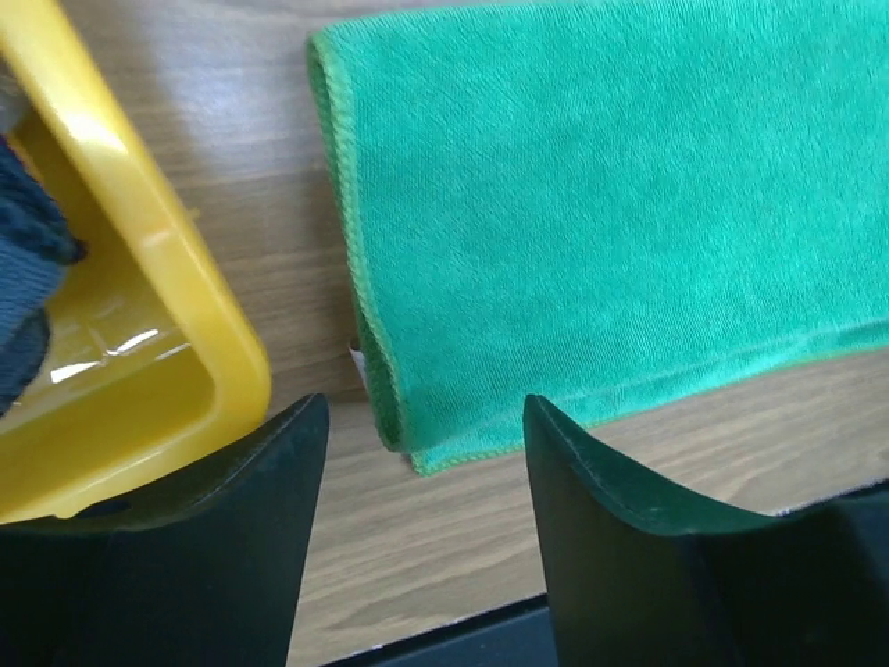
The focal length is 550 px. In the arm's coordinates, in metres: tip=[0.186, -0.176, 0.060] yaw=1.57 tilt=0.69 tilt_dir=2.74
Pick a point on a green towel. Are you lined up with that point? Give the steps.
Green towel: at (616, 207)
Going straight down, the gripper lands at: (402, 379)
Offset right in the image ≈ 0.076 m
Offset up in the image ≈ 0.053 m
Image right, in the arm's axes = (cos(yaw), sin(yaw)) = (cos(1.57), sin(1.57)) = (0.001, 1.000)
Image up, in the arm's axes = (-sin(yaw), cos(yaw)) = (-1.000, 0.001)
Move = offset right × image right + offset up × image up = 0.076 × (0.001, 1.000) + 0.053 × (-1.000, 0.001) = (-0.053, 0.076) m
Target = tip + move = (0.186, -0.176) + (-0.053, 0.076) = (0.133, -0.100) m
Distance to move = √((-0.053)² + 0.076²) = 0.093 m
Lined up (within 0.02 m)? 0.093 ≥ 0.02, so no
